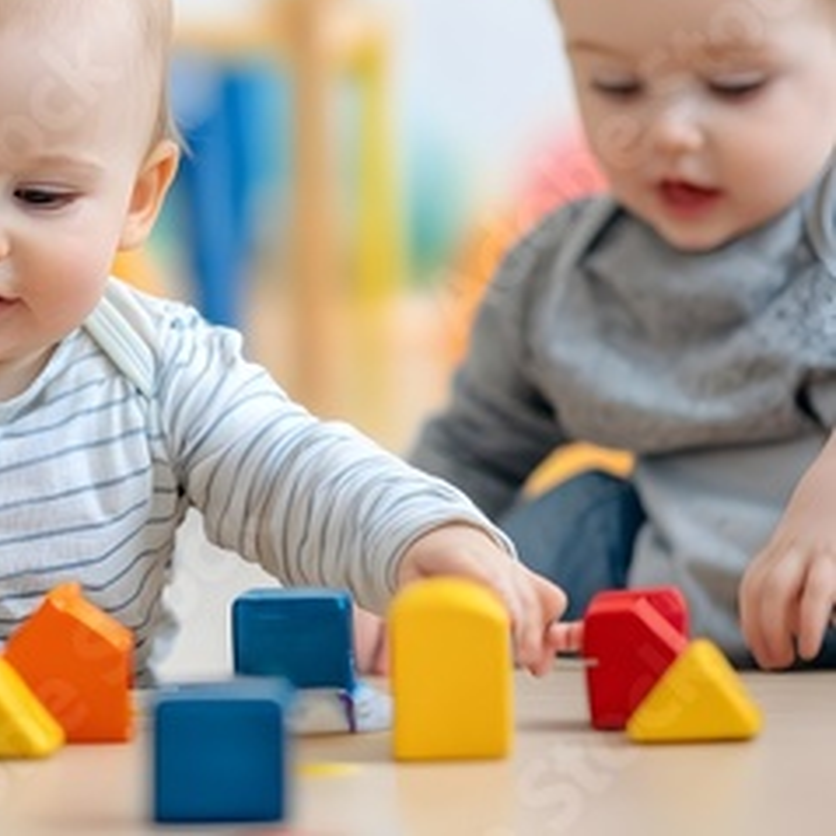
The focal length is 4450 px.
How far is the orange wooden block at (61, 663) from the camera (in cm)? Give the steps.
Edge pixels: (70, 583), (71, 743)
True span ≈ 4.9 cm
Span in the image = √((71 − 70)² + (743 − 583)²) = 160 px
Depth = focal length × true span ÷ span in the image = 4450 × 4.9 ÷ 160 = 136.3 cm
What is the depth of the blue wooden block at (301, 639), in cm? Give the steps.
Edge pixels: (231, 639), (354, 639)
True span ≈ 3.8 cm
Span in the image = 354 − 231 = 123 px
Depth = focal length × true span ÷ span in the image = 4450 × 3.8 ÷ 123 = 137.5 cm
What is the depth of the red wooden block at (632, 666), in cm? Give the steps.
Edge pixels: (622, 590), (622, 730)
True span ≈ 4.4 cm
Span in the image = 730 − 590 = 140 px
Depth = focal length × true span ÷ span in the image = 4450 × 4.4 ÷ 140 = 139.9 cm
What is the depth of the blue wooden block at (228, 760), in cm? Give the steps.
Edge pixels: (219, 682), (219, 823)
True span ≈ 3.9 cm
Span in the image = 823 − 682 = 141 px
Depth = focal length × true span ÷ span in the image = 4450 × 3.9 ÷ 141 = 123.1 cm
